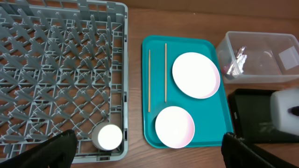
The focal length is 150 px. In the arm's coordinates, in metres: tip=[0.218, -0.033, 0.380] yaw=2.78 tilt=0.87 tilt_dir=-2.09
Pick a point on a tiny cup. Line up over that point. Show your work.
Tiny cup: at (110, 136)
Spot straight below the gripper: (127, 145)
Error right in the picture ≈ -0.040 m
Error up in the picture ≈ 0.017 m
Picture right, in the arm's axes = (cos(yaw), sin(yaw)) = (cos(2.78), sin(2.78)) = (-0.935, 0.354)
Picture up, in the arm's axes = (-sin(yaw), cos(yaw)) = (-0.354, -0.935)
Move = error right × picture right + error up × picture up = -0.040 × (-0.935, 0.354) + 0.017 × (-0.354, -0.935) = (0.031, -0.030) m
Target = tip + move = (0.218, -0.033) + (0.031, -0.030) = (0.249, -0.063) m
Distance to move = √(0.031² + (-0.030)²) = 0.043 m
Lined up already (within 0.02 m)? 0.043 ≥ 0.02, so no
